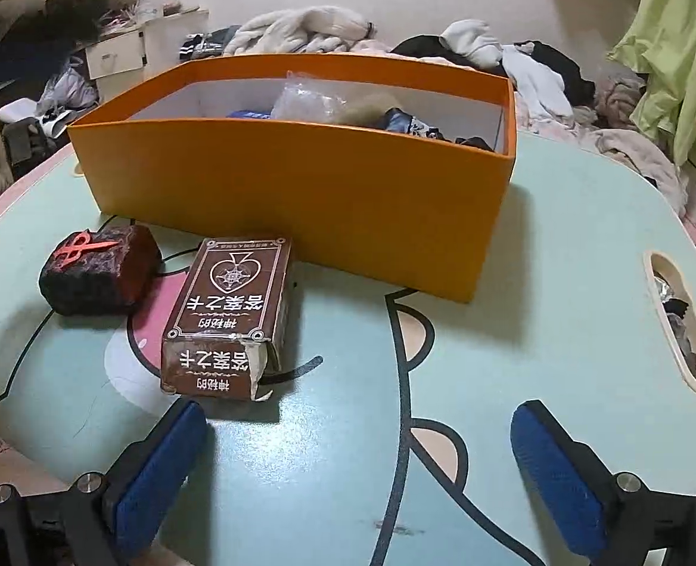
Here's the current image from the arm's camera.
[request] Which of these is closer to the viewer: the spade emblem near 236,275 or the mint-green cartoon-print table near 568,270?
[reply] The spade emblem.
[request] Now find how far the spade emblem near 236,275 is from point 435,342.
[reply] 77 millimetres.
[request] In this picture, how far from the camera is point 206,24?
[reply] 1278 millimetres.
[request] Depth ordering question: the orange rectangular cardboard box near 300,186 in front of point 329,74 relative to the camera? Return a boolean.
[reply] True
